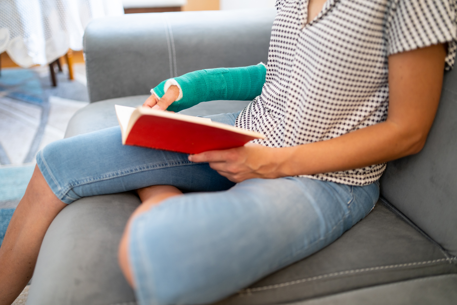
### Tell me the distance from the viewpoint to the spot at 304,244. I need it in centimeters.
Roughly 75.1 cm.

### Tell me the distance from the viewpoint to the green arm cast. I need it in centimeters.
Roughly 106.2 cm.

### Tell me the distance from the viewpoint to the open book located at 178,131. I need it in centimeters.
Roughly 73.9 cm.

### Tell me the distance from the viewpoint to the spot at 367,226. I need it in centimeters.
Roughly 88.7 cm.

